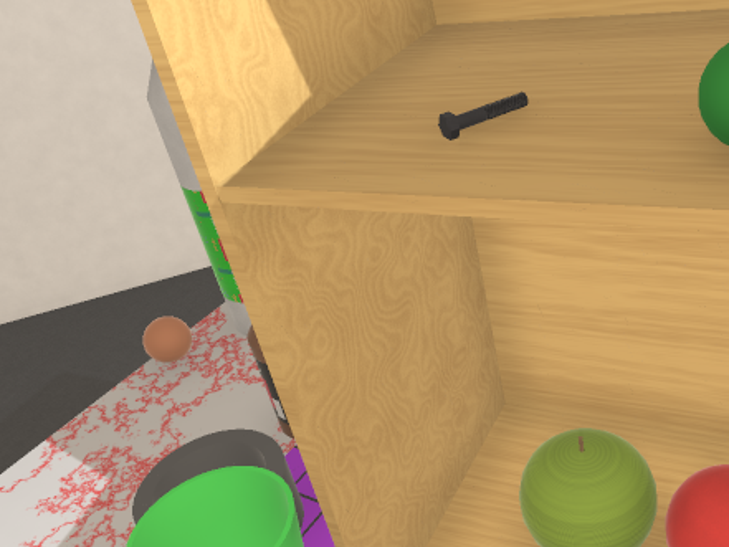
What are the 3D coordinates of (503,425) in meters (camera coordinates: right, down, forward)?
(0.102, 0.112, 0.583)

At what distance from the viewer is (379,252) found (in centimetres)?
43.0

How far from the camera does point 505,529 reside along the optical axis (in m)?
0.502

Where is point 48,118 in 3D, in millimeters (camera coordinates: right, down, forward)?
(-956, -474, 2617)

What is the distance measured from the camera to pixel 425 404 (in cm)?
49.0

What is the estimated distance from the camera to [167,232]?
285.1 centimetres

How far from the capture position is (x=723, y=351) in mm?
482

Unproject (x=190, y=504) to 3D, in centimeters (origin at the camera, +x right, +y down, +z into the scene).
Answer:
(-9.4, 12.8, 45.9)

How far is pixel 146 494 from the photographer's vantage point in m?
0.553

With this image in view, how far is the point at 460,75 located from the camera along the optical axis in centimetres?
37.6

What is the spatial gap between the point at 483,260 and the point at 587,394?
124 mm

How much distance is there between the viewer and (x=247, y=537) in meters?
0.475

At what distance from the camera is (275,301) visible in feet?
1.178
